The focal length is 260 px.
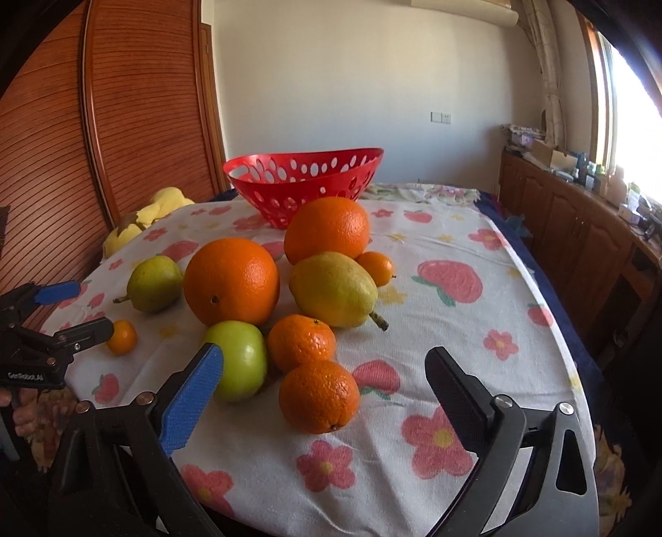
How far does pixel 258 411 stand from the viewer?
15.1cm

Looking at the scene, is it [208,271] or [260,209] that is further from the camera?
[260,209]

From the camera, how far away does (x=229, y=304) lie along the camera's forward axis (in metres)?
0.167

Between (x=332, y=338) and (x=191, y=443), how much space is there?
12.6 centimetres

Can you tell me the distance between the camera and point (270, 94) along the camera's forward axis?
5.835 ft

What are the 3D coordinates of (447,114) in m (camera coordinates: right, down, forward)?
(0.997, -1.291, 1.592)

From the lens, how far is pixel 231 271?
0.557 feet

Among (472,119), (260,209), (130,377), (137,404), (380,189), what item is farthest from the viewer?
(472,119)

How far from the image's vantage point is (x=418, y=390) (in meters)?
0.155

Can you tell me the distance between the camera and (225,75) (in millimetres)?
1687

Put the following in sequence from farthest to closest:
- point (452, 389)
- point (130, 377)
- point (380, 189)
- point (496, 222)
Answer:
point (380, 189) → point (496, 222) → point (130, 377) → point (452, 389)

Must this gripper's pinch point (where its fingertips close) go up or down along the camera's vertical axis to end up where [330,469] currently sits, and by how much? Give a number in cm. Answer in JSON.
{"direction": "down", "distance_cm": 7.7}

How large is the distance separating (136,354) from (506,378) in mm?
324

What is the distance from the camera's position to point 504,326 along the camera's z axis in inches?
7.50

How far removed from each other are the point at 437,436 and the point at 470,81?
2334 millimetres

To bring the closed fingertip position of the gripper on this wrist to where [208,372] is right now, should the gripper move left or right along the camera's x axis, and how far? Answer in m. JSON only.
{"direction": "left", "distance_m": 0.051}

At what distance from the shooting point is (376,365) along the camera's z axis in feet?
0.585

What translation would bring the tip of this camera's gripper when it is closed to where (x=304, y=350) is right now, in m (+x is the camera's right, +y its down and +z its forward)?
(-0.013, 0.011, 0.022)

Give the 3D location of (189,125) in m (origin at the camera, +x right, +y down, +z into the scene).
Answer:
(-0.681, -0.751, 1.001)

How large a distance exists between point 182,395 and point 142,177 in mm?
1091

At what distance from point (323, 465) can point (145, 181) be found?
3.707 ft

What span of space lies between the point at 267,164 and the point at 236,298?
0.350 metres

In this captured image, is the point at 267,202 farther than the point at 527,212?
No

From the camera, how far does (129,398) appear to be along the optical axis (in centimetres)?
14.7

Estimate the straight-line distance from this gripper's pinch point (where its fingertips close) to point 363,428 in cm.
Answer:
6.6

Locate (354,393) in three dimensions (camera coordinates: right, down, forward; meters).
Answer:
(0.017, 0.066, 0.129)

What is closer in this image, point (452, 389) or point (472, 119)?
point (452, 389)
